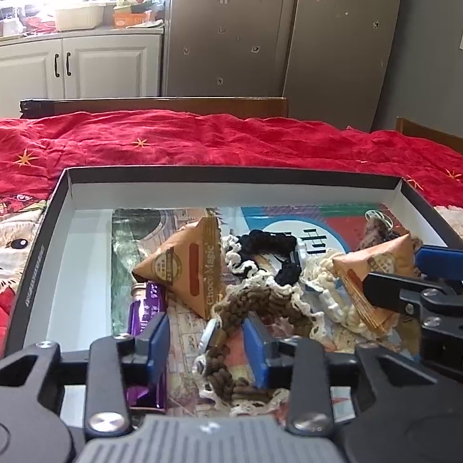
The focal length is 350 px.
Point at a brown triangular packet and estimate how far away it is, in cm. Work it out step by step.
Position in the image: (184, 264)
Endpoints: (172, 291), (216, 217)
Size in the image = √((216 − 172)² + (291 − 217)²) = 86 px
Real size ≈ 5.0 cm
Depth = focal length × real size / size in the image = 350 × 5.0 / 86 = 20.3 cm
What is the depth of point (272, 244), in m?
0.244
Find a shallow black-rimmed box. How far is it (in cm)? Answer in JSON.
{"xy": [62, 304], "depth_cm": 20.3}
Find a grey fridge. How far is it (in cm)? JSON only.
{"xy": [294, 18], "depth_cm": 107.5}
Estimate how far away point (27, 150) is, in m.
0.344
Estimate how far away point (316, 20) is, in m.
1.081
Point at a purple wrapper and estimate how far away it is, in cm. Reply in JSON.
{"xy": [148, 296], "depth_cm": 19.5}
